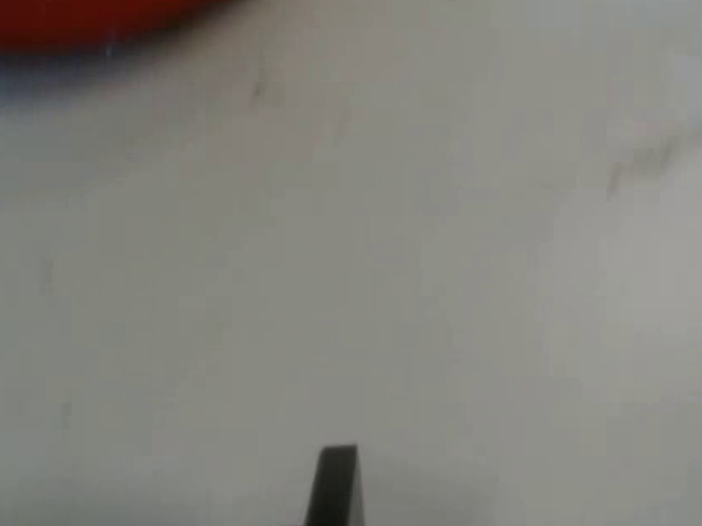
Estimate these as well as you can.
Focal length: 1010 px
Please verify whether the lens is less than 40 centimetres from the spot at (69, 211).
yep
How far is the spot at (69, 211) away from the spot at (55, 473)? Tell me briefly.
That's roughly 7.9 centimetres.
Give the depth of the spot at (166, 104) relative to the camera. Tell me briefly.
The spot at (166, 104) sits about 31.9 centimetres away.
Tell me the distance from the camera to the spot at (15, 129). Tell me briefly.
Looks like 31.5 centimetres.
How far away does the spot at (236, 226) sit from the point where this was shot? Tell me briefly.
Close to 31.6 centimetres.
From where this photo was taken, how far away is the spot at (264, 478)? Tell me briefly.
The depth is 30.6 centimetres.
